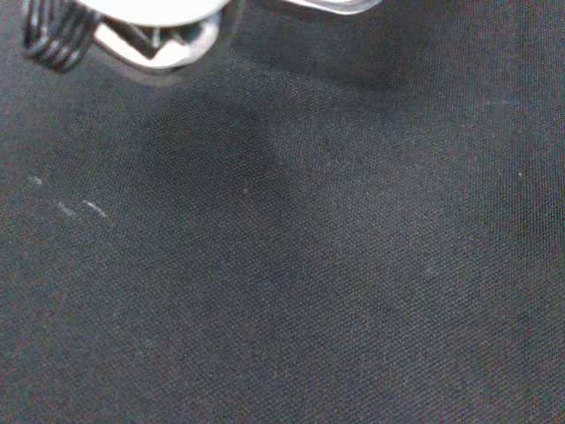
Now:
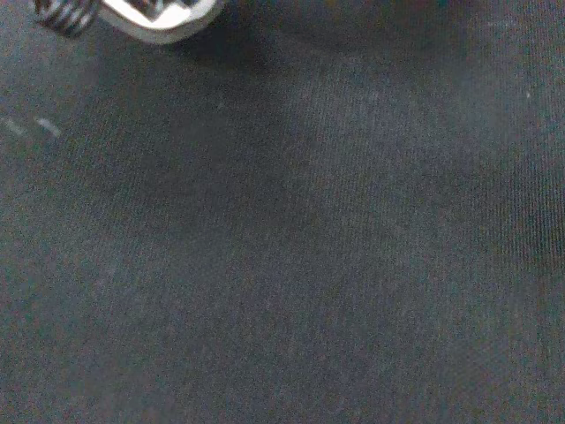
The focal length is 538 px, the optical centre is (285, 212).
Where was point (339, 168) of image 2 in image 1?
[348, 247]
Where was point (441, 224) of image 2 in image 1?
[438, 301]
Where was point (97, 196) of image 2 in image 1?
[138, 273]
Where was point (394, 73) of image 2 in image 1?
[398, 158]
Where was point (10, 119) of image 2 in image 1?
[60, 202]
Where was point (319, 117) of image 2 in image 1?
[331, 199]
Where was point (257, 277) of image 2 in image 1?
[276, 349]
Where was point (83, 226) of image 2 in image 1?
[126, 300]
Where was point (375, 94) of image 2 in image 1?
[381, 178]
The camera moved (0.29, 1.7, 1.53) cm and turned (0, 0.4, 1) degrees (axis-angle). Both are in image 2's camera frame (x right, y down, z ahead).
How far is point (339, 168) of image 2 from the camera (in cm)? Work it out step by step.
Same point in image 1: (348, 247)
Lens distortion: small
With the camera's turn undone = (348, 247) rotated by (0, -0.4, -1) degrees = (345, 246)
Disparity in y = 246 - 168 = 78 px
Pixels from centre = 246 - 212 = 34 px
Depth = (focal length * move down - pixels from centre * move ahead) / disparity = (538 * 1.7 - 34 * 1.53) / 78 = (914.6 - 52.02) / 78 = 862.58 / 78 = 11.1 cm
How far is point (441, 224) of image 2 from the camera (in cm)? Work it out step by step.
Same point in image 1: (438, 301)
Lens distortion: small
With the camera's turn undone = (438, 301) rotated by (0, -0.4, -1) degrees = (435, 298)
Disparity in y = 298 - 224 = 74 px
Pixels from centre = 298 - 212 = 86 px
Depth = (focal length * move down - pixels from centre * move ahead) / disparity = (538 * 1.7 - 86 * 1.53) / 74 = (914.6 - 131.58) / 74 = 783.02 / 74 = 10.6 cm
